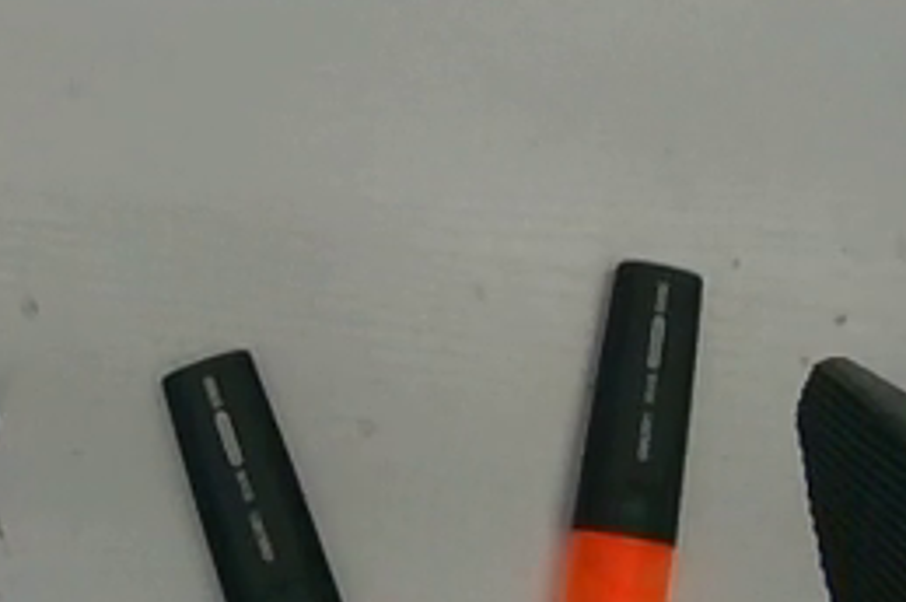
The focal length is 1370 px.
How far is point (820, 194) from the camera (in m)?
0.387
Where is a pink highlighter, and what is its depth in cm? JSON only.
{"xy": [271, 565], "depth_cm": 33.4}
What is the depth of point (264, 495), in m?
0.338
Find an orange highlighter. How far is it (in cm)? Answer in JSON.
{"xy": [627, 460], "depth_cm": 35.0}
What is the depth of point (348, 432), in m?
0.357
